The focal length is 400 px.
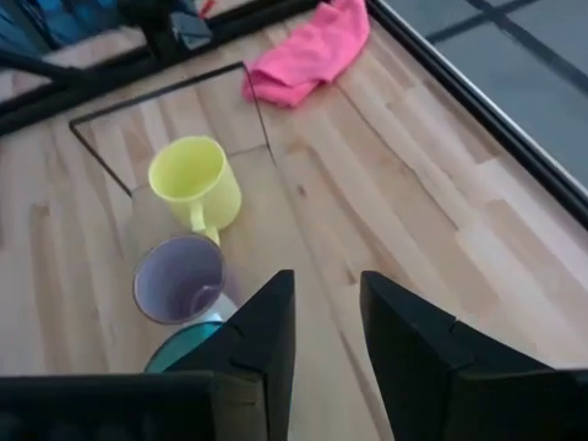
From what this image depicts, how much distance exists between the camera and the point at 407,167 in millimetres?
556

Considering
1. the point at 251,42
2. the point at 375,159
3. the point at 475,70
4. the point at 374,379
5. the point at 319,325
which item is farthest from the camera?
the point at 475,70

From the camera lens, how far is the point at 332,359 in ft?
1.459

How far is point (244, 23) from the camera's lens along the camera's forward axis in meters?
0.749

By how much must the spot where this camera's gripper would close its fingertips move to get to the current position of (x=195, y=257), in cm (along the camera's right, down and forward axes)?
(-11.0, 1.9, 28.8)

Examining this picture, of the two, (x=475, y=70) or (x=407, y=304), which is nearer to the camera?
(x=407, y=304)

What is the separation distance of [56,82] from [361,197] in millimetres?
611

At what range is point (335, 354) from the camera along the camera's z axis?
44.8 cm

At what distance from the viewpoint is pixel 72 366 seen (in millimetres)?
484

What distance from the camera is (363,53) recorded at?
68.3 cm

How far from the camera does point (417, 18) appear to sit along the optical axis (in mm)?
2000

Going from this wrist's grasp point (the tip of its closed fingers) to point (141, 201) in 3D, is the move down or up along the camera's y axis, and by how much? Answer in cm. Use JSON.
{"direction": "up", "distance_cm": 4.4}

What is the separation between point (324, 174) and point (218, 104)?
235 millimetres

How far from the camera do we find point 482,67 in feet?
5.831

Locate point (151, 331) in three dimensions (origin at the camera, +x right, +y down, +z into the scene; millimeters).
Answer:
(-175, 136, 492)

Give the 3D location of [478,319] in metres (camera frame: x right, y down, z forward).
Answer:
(0.208, 0.111, 0.444)

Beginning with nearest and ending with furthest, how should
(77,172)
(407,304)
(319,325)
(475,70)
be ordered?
(407,304) < (319,325) < (77,172) < (475,70)

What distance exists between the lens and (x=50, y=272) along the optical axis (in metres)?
0.555

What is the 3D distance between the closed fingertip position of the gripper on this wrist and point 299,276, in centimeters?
39.4

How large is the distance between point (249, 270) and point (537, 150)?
1.361 ft

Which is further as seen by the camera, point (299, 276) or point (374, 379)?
point (299, 276)

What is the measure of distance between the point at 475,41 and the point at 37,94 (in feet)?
6.110

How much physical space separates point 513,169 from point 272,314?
1.804 ft

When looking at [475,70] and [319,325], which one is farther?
[475,70]

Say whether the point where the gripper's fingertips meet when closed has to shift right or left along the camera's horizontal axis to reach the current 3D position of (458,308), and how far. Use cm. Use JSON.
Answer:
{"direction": "right", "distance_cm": 17.7}

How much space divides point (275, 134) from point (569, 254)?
0.427m

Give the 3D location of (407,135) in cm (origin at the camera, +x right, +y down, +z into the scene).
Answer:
(16.7, -12.6, 58.4)
